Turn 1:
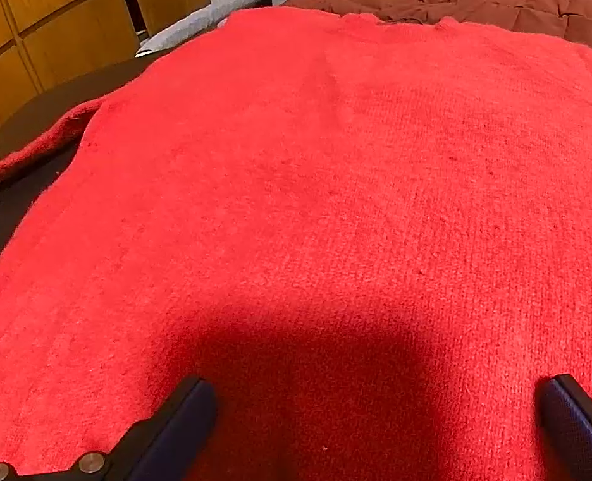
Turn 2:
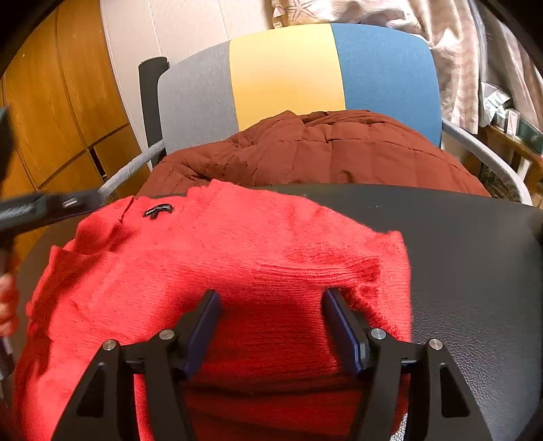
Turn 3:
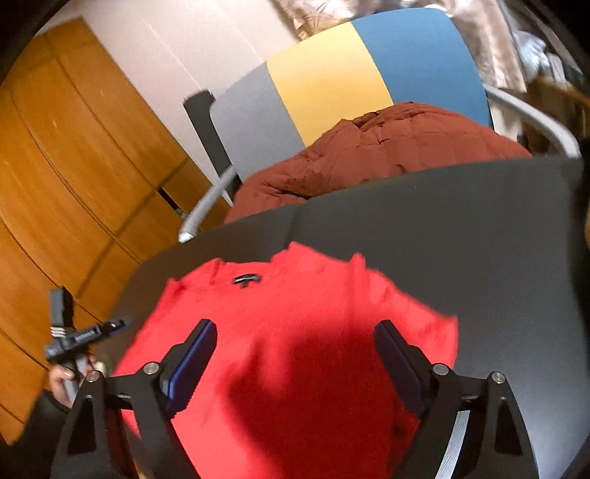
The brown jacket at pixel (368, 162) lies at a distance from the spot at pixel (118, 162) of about 1.26 meters.
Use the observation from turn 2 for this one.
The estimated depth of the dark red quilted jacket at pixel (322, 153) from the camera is 0.33 meters.
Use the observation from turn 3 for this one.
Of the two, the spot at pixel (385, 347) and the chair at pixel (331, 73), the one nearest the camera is the spot at pixel (385, 347).
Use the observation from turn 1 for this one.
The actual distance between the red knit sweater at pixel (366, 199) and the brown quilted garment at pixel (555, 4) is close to 0.47 meters.
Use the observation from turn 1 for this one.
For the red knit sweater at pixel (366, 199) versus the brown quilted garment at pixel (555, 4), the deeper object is the brown quilted garment.
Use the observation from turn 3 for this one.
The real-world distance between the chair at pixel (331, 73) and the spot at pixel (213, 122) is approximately 0.60 meters.
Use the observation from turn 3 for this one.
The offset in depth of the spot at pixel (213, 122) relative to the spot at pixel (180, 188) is -0.39 meters.
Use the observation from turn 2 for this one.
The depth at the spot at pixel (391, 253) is 0.14 meters.
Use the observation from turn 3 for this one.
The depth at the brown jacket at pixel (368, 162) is 0.44 meters.
